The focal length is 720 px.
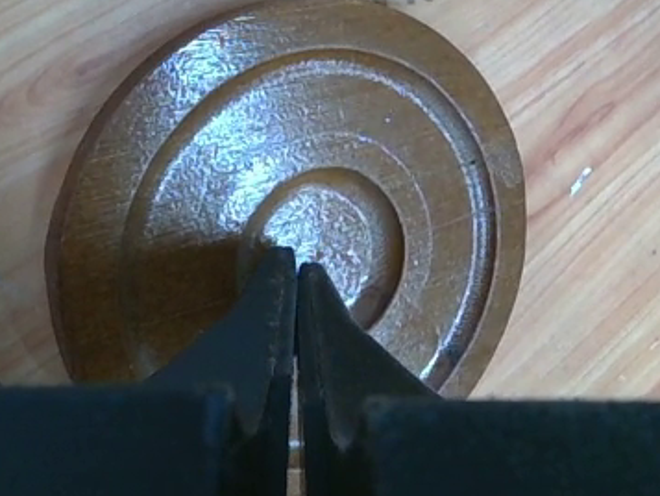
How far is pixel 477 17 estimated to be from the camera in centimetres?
16.7

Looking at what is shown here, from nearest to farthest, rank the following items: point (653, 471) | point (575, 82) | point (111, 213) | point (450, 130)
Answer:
point (653, 471), point (111, 213), point (450, 130), point (575, 82)

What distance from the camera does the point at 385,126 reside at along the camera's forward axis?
6.04 inches

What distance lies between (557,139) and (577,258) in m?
0.037

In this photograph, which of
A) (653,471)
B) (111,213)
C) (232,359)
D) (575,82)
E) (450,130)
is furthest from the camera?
(575,82)

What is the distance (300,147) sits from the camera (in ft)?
0.479

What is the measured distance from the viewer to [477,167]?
167 millimetres

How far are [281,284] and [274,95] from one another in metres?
0.041

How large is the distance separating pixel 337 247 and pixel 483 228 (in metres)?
0.037

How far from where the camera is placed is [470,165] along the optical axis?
0.544 feet

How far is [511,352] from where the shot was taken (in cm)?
20.1

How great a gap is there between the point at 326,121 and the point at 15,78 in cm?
6.0

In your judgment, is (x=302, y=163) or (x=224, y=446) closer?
(x=224, y=446)

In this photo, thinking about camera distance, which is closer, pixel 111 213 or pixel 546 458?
pixel 546 458

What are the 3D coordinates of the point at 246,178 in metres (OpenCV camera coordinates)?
(-0.017, -0.014, 0.143)

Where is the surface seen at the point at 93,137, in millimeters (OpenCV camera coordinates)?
(-44, -20, 130)

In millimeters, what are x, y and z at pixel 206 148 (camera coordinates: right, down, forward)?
(-24, -19, 137)

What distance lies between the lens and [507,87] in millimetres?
176

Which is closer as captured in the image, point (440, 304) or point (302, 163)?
point (302, 163)

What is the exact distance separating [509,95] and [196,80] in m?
0.082

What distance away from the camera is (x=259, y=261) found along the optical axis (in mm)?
134

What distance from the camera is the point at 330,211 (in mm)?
153

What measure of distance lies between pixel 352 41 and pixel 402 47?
0.012m
